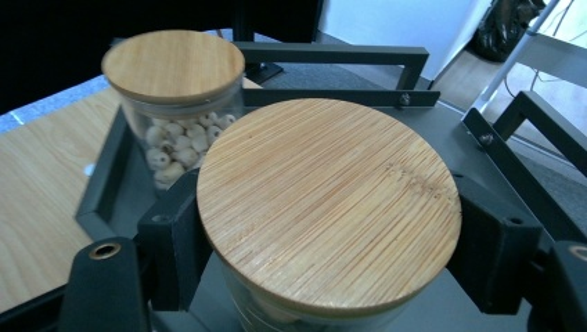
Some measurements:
<question>Next: point <158, 177> or point <440, 230>, which is closer to the camera?
[A] point <440, 230>
[B] point <158, 177></question>
<answer>A</answer>
<question>How far is point <506, 31> from me, looking through this camera?
[A] 39.8 inches
[B] 71.1 inches</question>
<answer>B</answer>
<question>nearer the camera? the bamboo lid near <326, 208> or point <242, 47>
[A] the bamboo lid near <326, 208>
[B] point <242, 47></question>
<answer>A</answer>
<question>Please report the distance between the lens and point <270, 155>.
[A] 2.8 inches
[B] 4.6 inches
[C] 7.7 inches
[D] 12.8 inches</question>
<answer>A</answer>
<question>I'm trying to figure out if point <500, 28> or point <404, 21> is closer to the camera. Which?
[A] point <500, 28>
[B] point <404, 21></question>
<answer>B</answer>
<question>Can you measure the bamboo lid near <326, 208> to point <440, 230>, in inches?</question>
<answer>0.9 inches</answer>
